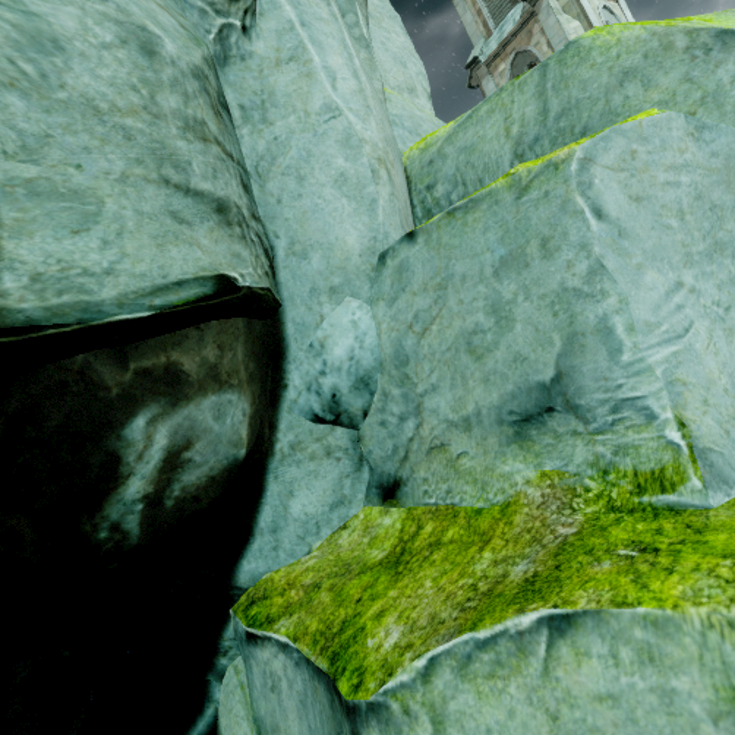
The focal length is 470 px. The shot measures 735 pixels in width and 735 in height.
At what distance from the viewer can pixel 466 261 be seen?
1.65m

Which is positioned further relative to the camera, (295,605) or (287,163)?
(287,163)

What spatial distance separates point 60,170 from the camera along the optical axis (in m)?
1.12

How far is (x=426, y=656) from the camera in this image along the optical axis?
1.04 metres

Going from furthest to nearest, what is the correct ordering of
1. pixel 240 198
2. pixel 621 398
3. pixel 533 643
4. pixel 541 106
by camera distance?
pixel 541 106, pixel 240 198, pixel 621 398, pixel 533 643

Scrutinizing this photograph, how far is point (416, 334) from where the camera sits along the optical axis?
1.80 meters

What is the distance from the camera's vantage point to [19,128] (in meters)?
1.05

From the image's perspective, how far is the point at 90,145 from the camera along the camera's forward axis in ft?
3.77

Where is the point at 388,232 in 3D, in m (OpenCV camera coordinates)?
(0.09, -0.58, 1.94)

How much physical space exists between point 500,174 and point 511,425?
5.12 feet

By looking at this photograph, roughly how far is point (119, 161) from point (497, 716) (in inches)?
60.0

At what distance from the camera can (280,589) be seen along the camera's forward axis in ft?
5.87

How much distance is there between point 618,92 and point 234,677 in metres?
3.34

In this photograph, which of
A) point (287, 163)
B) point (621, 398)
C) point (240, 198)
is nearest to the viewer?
point (621, 398)

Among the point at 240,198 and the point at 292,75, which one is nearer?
the point at 240,198

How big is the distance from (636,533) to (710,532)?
14 centimetres

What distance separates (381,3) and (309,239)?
4.60 meters

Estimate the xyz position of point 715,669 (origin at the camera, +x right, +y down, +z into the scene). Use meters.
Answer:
(0.53, 0.46, 0.76)

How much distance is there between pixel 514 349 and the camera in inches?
60.3

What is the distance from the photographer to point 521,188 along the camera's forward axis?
59.4 inches

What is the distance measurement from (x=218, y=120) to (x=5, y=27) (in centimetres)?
60

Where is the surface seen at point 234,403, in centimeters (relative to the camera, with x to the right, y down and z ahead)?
(-48, 12, 171)
